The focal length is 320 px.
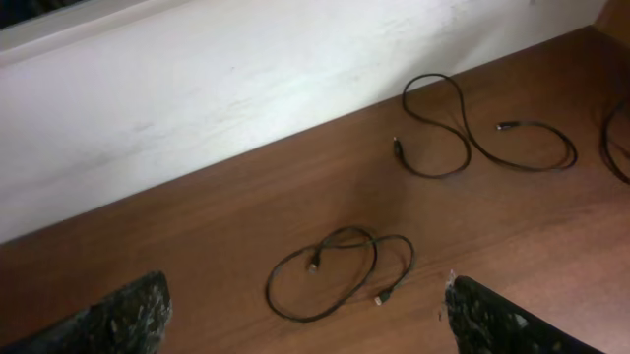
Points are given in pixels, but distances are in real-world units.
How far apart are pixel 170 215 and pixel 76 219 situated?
25.0cm

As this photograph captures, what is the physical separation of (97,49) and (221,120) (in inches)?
9.73

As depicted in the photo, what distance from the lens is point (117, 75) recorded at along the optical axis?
540 millimetres

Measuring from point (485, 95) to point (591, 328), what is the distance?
50.4cm

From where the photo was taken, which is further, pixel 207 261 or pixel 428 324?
pixel 207 261

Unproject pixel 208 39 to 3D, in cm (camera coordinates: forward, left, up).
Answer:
(54.2, 18.4, 23.5)

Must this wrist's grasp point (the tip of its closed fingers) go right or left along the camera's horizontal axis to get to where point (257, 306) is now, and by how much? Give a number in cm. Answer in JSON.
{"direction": "left", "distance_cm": 10.5}

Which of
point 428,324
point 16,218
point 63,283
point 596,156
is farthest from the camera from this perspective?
point 16,218

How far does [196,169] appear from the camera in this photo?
2.541 ft

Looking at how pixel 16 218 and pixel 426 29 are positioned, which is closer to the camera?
pixel 426 29

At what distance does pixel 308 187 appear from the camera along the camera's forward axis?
696 millimetres

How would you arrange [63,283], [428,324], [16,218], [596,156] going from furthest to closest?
[16,218]
[63,283]
[596,156]
[428,324]

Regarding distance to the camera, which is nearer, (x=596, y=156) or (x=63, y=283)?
(x=596, y=156)

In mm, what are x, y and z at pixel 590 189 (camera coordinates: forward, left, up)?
(589, -511, -22)

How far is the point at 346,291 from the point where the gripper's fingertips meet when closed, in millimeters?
501

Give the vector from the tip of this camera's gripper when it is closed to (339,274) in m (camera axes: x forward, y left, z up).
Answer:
(0.487, -0.043, -0.144)

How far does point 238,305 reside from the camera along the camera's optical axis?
58.3cm

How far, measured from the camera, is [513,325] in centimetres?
6.9

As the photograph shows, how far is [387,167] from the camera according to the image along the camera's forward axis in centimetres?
68.9

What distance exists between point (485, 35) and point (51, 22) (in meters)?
0.84

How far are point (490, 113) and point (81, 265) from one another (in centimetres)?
96.6

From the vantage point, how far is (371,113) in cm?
78.1

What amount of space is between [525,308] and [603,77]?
588 mm

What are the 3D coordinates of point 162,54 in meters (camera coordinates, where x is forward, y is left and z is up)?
(0.537, 0.259, 0.208)

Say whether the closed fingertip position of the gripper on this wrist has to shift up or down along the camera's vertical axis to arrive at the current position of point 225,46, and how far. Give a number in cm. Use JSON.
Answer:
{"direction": "up", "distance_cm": 26.5}

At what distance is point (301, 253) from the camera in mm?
617

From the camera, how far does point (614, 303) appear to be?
19.21 inches
